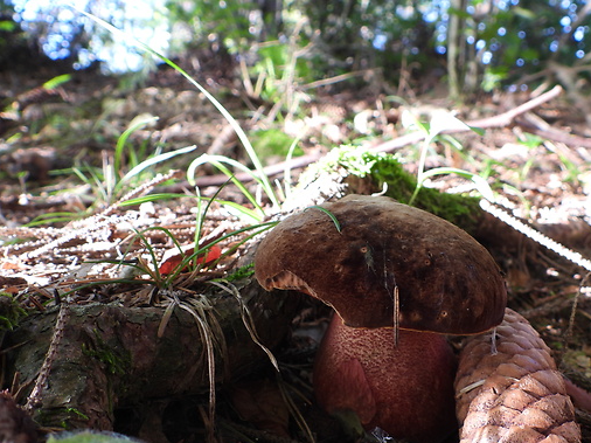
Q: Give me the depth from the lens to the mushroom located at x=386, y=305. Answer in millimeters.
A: I'd say 200 millimeters.
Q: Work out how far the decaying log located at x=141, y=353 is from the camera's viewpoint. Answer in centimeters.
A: The camera is 20.8 centimeters from the decaying log located at x=141, y=353.
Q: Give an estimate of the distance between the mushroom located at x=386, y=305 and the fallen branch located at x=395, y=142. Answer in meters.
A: Looks like 0.278 meters.
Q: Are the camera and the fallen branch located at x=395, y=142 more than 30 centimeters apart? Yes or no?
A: yes
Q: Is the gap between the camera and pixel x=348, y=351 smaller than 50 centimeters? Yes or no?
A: yes
